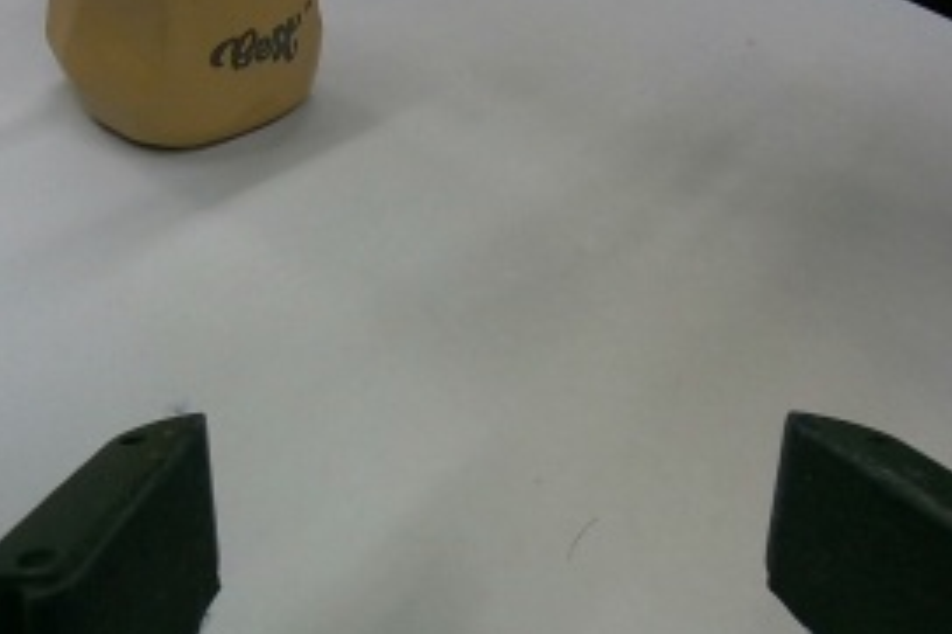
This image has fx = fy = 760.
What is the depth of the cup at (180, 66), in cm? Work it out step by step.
Actual size ≈ 7.6 cm
Edges: (61, 66), (313, 66)
Size in the image = 313 − 61 = 252 px
Distance from the camera = focal length × actual size / size in the image = 760 × 7.6 / 252 = 22.9 cm
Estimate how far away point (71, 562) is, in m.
0.064
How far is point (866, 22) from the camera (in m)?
0.422
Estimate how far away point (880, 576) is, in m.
0.082
